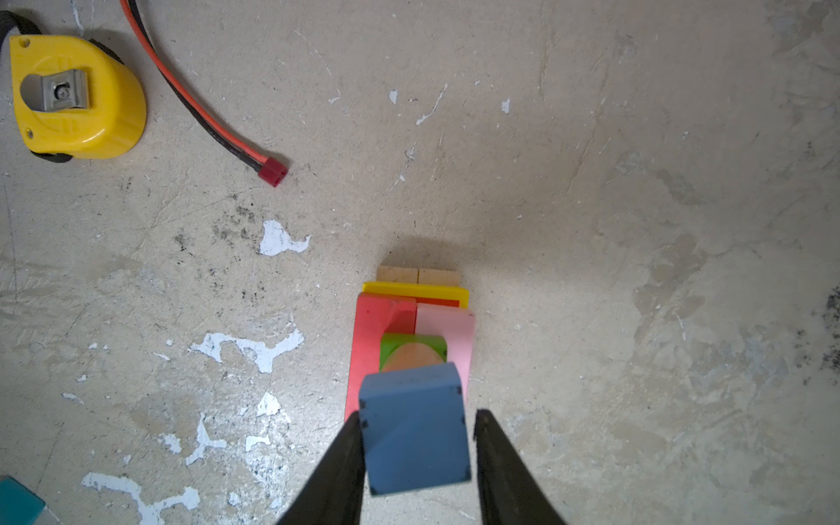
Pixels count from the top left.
Q1. Nudge the blue block at <415, 445> a little rightward in the picture: are the red plug and the blue block at <415, 445> then closer together or further apart?
A1. further apart

Q2. If an ultrasonic sensor beside the lens pinged both, which echo would return last: the blue block at <415, 445> or the red plug?
A2. the red plug

Q3. In which direction, rightward or leftward from the camera, would a sideways sweep of the blue block at <415, 445> bring it into contact with the red plug?
A3. leftward

Q4. If the photo is trimmed a little at a time from the top, which of the blue block at <415, 445> or the red plug gets cut off first?
A4. the red plug

Q5. If a waterline drawn on the image rose steadily from its bottom edge, which of the red plug or the blue block at <415, 445> would it reach last?
A5. the red plug

